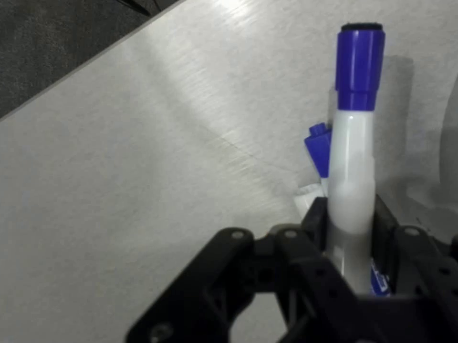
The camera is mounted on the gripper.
(1) Panning which way, right or left, would be a mistake if you want the blue cap at pixel (361, 38) centred in the shot? Answer in JSON.
Solution: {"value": "left"}
(2) The blue cap at pixel (361, 38) should sit in the middle of the final image. Trimming is not allowed, only adding canvas: which side, left or right? Answer in JSON.
Solution: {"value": "right"}
